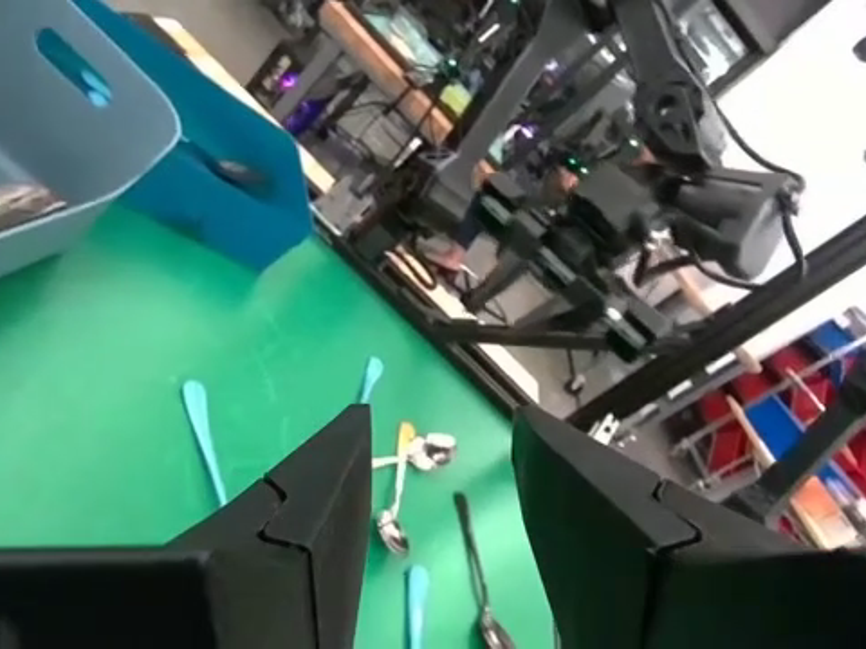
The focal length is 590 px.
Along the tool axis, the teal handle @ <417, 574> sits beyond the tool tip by 26.2cm.
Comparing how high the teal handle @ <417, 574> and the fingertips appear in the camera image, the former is lower.
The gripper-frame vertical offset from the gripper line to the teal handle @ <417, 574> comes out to 27.6cm down.
